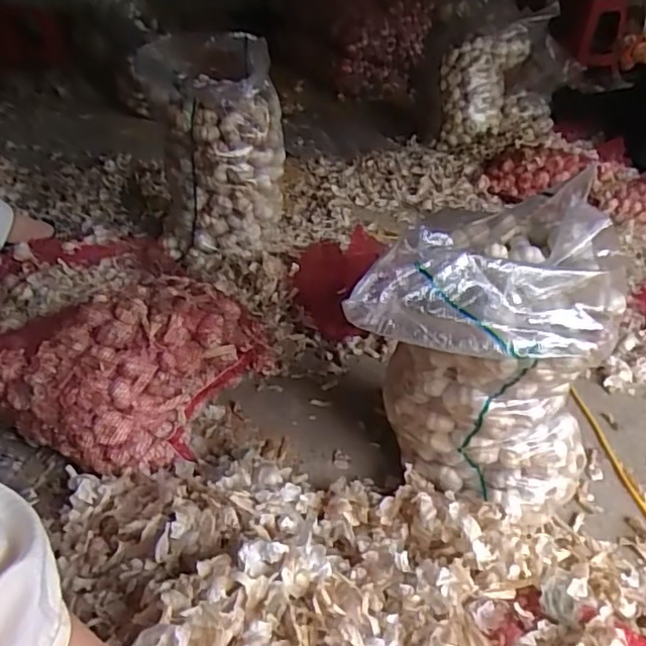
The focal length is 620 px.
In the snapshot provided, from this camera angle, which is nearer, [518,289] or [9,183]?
[518,289]

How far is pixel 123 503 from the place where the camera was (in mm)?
897

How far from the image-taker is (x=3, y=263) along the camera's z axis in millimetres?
1244

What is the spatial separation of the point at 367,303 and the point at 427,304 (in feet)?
0.22

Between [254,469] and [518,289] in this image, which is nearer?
[518,289]

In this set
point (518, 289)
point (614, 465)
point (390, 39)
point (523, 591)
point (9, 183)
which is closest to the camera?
point (518, 289)

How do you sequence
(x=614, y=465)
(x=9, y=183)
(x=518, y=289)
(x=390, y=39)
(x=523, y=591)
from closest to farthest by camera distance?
(x=518, y=289) < (x=523, y=591) < (x=614, y=465) < (x=9, y=183) < (x=390, y=39)

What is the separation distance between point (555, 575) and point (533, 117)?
1.87 metres

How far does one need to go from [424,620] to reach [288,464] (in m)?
0.36

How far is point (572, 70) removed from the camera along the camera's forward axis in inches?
89.46

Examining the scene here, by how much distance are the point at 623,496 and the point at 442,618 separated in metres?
0.50

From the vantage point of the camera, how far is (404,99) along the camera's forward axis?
2.60 meters

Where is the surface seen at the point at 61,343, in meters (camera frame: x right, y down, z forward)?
(-0.398, 0.031, 0.939)

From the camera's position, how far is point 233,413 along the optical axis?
1.13 meters

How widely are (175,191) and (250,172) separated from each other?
184mm

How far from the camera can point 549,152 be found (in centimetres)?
199.8

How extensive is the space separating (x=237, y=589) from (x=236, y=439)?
380 millimetres

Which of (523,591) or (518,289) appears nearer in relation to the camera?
(518,289)

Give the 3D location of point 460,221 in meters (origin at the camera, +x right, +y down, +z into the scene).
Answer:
(0.185, -0.136, 0.829)

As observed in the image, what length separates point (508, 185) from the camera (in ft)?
6.65

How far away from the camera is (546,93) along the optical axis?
93.66 inches

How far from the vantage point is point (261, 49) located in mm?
1316

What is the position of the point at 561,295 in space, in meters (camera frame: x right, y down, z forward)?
(0.287, -0.033, 0.743)
